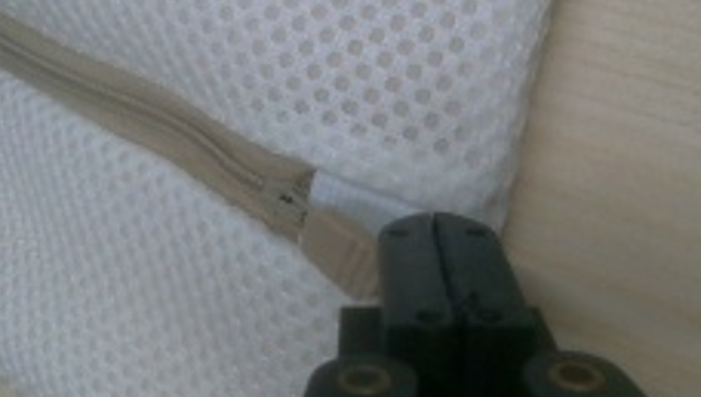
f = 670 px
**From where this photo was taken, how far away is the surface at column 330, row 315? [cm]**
Roughly 11.4 cm.

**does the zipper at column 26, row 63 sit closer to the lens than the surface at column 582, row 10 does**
no

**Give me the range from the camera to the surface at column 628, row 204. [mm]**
It's roughly 111 mm from the lens.

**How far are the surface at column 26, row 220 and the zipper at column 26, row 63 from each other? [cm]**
approx 3.6 cm

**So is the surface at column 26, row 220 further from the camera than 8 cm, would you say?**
yes

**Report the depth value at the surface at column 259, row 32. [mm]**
I'd estimate 129 mm.

